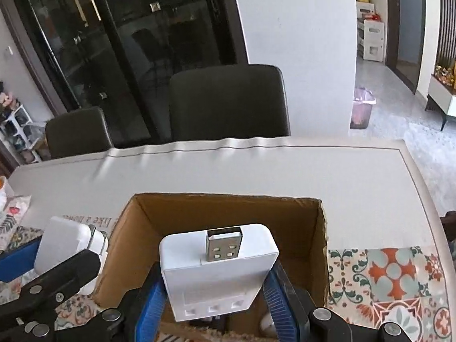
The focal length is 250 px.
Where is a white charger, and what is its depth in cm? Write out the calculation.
Pixel: (215, 271)
Opposite edges: (163, 280), (275, 260)
Size in the image = sqrt((275 - 163)^2 + (280 - 260)^2) = 114 px
Physical size: about 4.7 cm
Distance = focal length * physical size / size in the image = 250 * 4.7 / 114 = 10.3 cm
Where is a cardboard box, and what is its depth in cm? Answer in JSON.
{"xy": [150, 217], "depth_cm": 33.9}
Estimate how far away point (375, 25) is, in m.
2.037
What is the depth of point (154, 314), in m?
0.089
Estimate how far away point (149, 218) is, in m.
0.343
